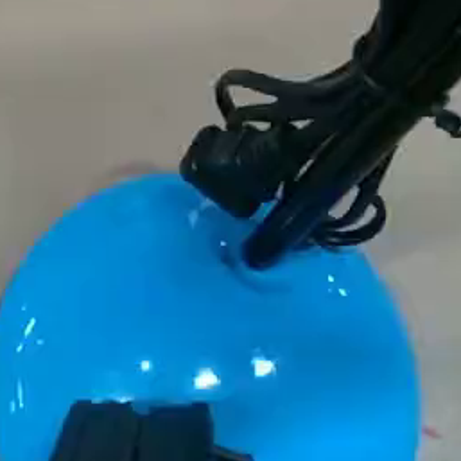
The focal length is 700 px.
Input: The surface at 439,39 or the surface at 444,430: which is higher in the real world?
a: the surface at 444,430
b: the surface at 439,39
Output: b: the surface at 439,39
